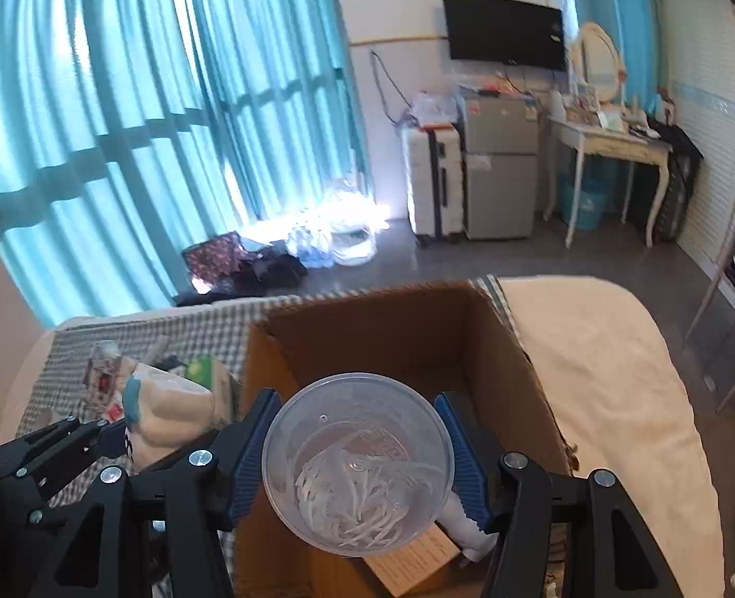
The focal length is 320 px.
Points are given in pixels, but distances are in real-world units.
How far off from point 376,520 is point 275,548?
0.588ft

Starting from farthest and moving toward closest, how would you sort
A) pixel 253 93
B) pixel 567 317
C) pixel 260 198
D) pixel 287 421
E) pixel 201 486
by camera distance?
pixel 260 198
pixel 253 93
pixel 567 317
pixel 287 421
pixel 201 486

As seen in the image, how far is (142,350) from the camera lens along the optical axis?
506 mm

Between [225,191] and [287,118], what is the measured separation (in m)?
0.608

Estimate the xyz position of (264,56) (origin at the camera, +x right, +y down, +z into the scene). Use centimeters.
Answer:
(-59.5, -145.0, 145.6)

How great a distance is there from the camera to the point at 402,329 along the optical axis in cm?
32.8

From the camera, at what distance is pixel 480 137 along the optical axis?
131.9 cm

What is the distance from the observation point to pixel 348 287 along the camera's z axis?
154.5cm

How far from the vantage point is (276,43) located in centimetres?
140.5

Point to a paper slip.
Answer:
(414, 558)

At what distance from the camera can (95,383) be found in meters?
0.402

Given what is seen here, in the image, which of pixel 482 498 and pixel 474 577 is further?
pixel 474 577

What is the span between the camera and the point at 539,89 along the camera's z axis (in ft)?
4.569

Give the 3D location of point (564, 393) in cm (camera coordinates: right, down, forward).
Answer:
(24.3, 11.3, 33.3)

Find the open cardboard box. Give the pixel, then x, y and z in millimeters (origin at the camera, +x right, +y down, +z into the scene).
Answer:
(511, 359), at (120, 49, 247)

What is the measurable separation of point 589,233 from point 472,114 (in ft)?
3.435

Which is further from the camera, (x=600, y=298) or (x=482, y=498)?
(x=600, y=298)

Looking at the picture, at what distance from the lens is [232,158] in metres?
1.834

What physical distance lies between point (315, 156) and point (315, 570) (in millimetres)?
2017

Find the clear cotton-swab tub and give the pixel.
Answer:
[357,456]
